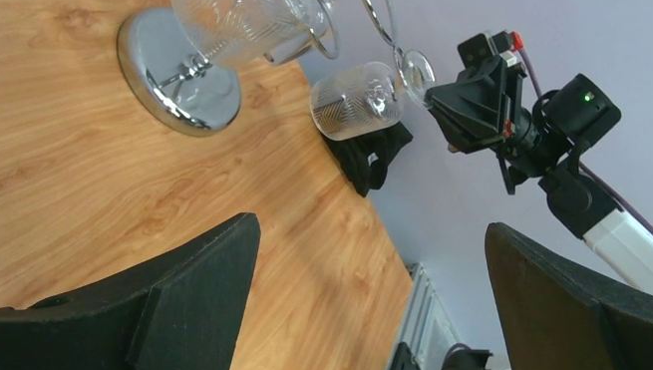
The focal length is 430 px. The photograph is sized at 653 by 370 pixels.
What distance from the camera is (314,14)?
29.5 centimetres

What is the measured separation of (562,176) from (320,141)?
0.379 meters

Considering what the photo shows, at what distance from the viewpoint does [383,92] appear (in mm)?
397

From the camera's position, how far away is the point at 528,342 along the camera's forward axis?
101 millimetres

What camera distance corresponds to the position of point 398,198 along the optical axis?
0.841 meters

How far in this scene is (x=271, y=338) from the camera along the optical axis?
1.548ft

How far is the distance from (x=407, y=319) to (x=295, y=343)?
12.06 inches

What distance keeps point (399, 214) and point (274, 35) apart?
0.612 m

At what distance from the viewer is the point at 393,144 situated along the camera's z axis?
75.1 centimetres

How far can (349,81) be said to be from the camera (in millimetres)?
406

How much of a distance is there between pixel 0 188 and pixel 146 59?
17.8 centimetres

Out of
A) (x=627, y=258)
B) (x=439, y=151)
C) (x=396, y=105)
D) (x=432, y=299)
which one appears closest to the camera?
(x=396, y=105)

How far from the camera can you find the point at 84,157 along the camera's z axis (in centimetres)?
36.9

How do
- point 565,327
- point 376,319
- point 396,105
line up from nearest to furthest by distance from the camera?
1. point 565,327
2. point 396,105
3. point 376,319

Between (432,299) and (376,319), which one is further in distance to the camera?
(432,299)

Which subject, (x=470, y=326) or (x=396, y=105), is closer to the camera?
(x=396, y=105)

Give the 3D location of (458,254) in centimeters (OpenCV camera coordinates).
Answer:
(26.5, 14.0, 84.8)

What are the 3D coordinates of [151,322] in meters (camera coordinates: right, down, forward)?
(-0.032, 0.025, 0.083)

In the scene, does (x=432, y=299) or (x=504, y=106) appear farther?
(x=432, y=299)

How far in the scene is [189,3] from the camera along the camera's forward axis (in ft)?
0.928

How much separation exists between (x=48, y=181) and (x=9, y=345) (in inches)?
13.14

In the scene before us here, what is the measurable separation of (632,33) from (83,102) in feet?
2.332

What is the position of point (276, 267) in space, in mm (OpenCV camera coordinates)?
(-57, 96, 515)
